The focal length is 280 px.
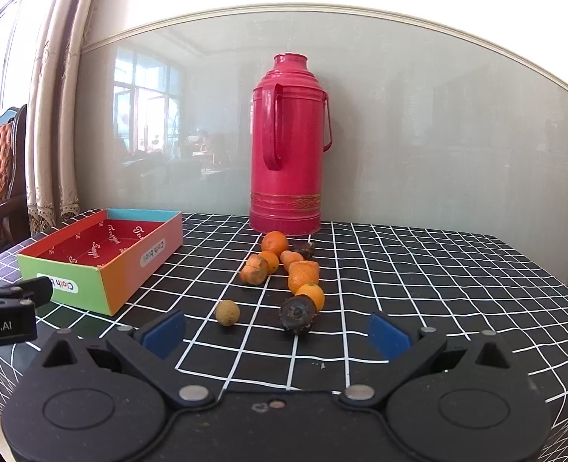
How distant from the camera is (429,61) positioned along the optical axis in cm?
52.0

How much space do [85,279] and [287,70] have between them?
1.507 feet

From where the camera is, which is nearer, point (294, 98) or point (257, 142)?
point (294, 98)

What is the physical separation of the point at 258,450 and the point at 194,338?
0.216m

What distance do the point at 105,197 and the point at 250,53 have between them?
56.3cm

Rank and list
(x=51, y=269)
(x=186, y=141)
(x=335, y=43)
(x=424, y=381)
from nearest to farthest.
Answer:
(x=424, y=381), (x=51, y=269), (x=335, y=43), (x=186, y=141)

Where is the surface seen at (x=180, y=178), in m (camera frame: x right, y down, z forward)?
(-0.257, -0.135, 0.664)

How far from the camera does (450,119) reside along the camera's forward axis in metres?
0.553

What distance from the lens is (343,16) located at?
516 millimetres

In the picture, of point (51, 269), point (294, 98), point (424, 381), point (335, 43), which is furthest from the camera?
point (335, 43)

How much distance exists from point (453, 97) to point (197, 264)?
0.671 meters

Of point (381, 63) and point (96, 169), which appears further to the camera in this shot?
point (96, 169)

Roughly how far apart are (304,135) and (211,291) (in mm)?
311

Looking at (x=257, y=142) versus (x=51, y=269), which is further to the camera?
(x=257, y=142)

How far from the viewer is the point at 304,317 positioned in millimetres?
239

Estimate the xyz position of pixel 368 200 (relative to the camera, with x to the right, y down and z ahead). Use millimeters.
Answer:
(195, -72, 628)

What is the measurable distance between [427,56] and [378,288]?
0.574m

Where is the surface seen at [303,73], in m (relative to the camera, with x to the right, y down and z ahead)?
(0.037, -0.290, 0.460)

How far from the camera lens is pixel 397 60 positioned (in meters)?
0.533

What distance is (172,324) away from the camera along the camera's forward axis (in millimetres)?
109

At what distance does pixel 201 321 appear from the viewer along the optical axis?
0.842 ft

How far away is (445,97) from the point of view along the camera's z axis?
21.25 inches

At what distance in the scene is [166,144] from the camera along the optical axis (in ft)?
2.119
